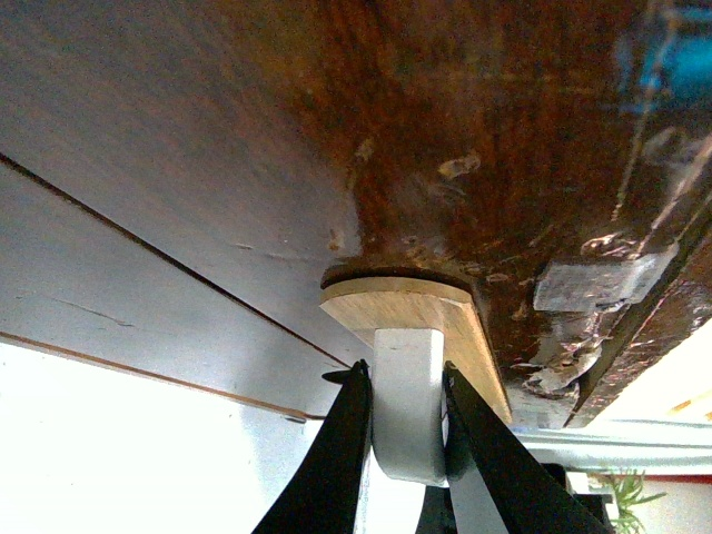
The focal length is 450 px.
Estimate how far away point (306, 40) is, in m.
0.04
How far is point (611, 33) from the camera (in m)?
0.04
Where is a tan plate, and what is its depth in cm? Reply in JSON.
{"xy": [417, 312], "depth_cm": 8.1}
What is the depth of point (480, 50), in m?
0.04
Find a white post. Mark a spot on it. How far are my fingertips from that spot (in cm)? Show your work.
Where the fingertips would meet: at (394, 367), depth ≈ 10.2 cm
White post: at (407, 401), depth ≈ 8.8 cm
Ahead = object depth - fingertip depth = 8.8 - 10.2 = -1.4 cm
Right of the fingertips ≈ 0.1 cm
Down from the fingertips ≈ 0.4 cm
Distance = √(ahead² + right² + down²) = √((-1.4)² + 0.1² + 0.4²) = 1.5 cm
